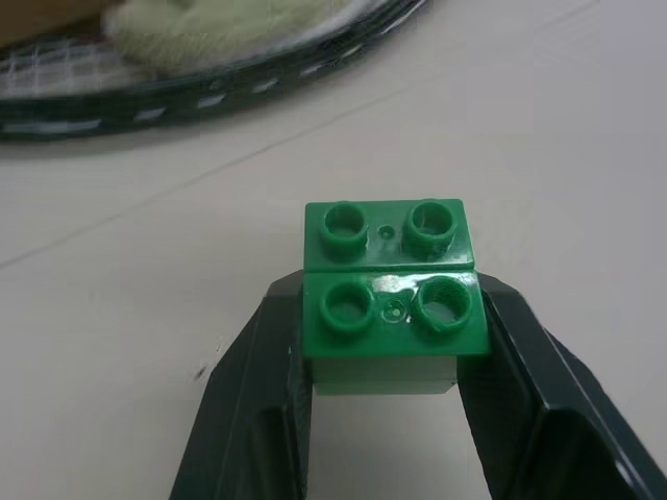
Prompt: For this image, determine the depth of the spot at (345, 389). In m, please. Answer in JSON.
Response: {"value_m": 0.086}

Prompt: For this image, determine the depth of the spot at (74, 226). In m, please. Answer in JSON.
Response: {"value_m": 0.154}

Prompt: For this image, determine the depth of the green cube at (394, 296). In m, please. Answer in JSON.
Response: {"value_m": 0.075}

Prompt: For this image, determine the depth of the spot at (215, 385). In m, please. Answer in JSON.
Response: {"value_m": 0.063}

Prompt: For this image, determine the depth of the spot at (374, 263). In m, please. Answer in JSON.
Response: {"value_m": 0.079}

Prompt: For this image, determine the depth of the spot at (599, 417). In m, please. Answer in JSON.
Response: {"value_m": 0.058}

